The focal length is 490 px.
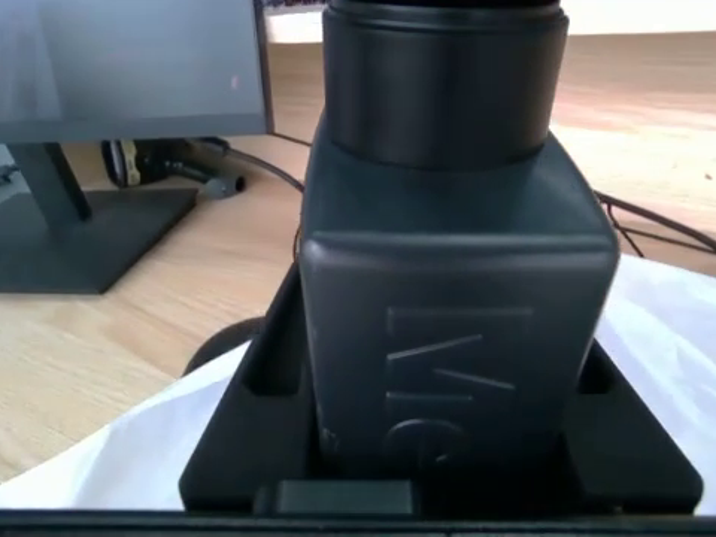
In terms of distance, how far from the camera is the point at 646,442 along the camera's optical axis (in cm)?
7.1

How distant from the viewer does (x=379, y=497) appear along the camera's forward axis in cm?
6.1

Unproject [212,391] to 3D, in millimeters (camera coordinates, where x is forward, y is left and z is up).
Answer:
(163, 48, -41)

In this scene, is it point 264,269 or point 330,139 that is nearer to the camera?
point 330,139

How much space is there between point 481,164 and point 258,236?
393 millimetres

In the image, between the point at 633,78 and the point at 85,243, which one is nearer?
the point at 633,78

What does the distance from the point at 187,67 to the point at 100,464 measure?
299 mm

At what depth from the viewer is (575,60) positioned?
0.36 metres

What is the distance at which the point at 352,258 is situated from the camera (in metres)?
0.05

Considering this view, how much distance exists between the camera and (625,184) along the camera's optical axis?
0.39m

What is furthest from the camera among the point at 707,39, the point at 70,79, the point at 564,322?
the point at 70,79

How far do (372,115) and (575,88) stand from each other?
36.9 centimetres

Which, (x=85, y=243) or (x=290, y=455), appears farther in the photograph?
(x=85, y=243)

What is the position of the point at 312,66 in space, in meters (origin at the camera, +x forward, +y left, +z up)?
(0.466, 0.043, 0.192)

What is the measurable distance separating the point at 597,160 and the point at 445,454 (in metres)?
0.38

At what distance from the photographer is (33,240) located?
46.0cm

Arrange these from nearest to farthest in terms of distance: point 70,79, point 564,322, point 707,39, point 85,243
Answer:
point 564,322
point 707,39
point 70,79
point 85,243

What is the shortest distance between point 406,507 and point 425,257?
3.2cm

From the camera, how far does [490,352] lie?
0.06 metres

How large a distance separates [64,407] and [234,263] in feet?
0.53

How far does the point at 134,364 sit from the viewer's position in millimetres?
314

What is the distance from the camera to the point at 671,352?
0.581 feet

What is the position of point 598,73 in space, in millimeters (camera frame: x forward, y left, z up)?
(356, -180, 145)
